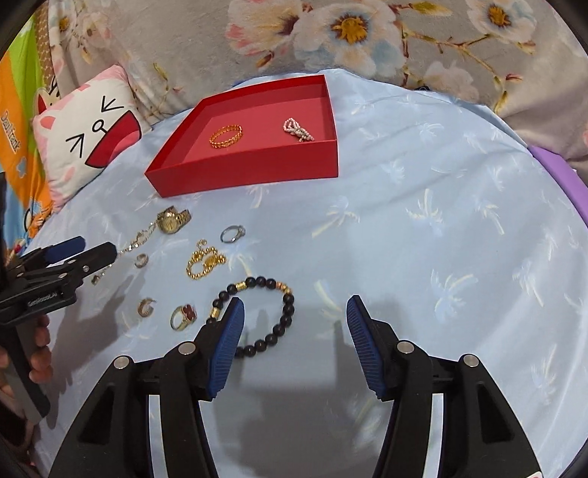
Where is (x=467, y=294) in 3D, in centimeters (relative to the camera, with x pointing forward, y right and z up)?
(13.8, 13.2, -4.1)

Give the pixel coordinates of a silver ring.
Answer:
(232, 233)

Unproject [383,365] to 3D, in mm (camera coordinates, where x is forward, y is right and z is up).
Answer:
(68, 31, -44)

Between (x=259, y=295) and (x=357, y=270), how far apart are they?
0.075 metres

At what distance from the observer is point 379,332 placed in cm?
8.4

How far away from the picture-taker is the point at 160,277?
0.192 meters

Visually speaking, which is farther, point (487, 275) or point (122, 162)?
point (122, 162)

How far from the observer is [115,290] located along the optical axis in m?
0.187

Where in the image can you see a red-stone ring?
[184, 317]

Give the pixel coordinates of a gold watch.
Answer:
[172, 220]

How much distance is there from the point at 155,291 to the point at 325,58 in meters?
0.494

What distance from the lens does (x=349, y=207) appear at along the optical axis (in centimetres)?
21.5

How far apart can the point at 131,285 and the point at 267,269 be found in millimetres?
142

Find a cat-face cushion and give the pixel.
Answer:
(86, 142)

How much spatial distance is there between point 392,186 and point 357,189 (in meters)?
0.040

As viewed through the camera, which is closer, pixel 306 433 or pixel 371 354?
pixel 371 354

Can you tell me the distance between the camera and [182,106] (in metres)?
0.522

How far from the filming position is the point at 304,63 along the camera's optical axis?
15.53 inches

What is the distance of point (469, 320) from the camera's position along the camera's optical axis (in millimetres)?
125

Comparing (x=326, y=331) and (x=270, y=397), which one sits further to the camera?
(x=326, y=331)

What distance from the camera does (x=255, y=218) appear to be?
8.90 inches

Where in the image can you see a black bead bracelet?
[264,312]

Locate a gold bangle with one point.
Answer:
[226,135]
